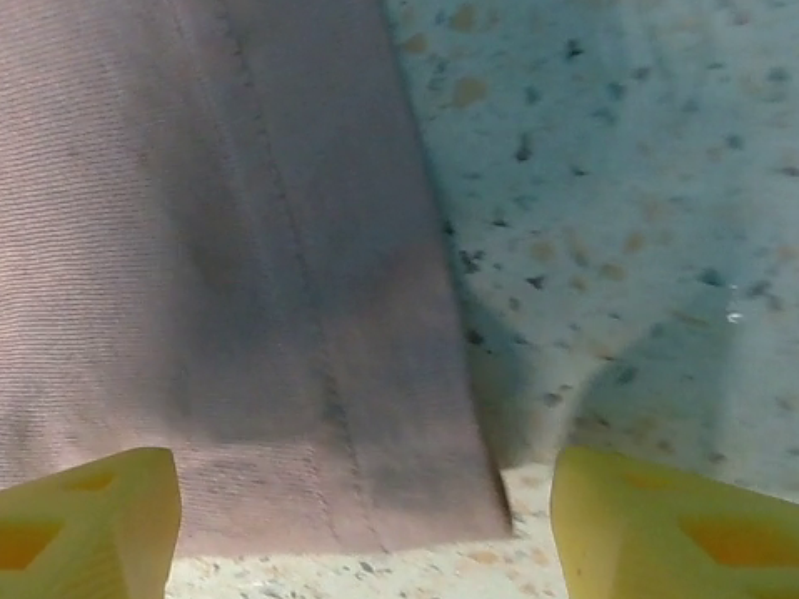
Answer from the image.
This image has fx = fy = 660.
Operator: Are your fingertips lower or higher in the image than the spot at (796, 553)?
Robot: higher
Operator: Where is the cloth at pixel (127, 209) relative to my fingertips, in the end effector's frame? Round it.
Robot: left 0.03 metres / up 0.03 metres / forward 0.02 metres
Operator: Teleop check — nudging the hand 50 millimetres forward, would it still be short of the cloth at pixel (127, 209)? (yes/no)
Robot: no
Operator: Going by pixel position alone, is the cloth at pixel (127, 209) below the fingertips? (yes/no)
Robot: no
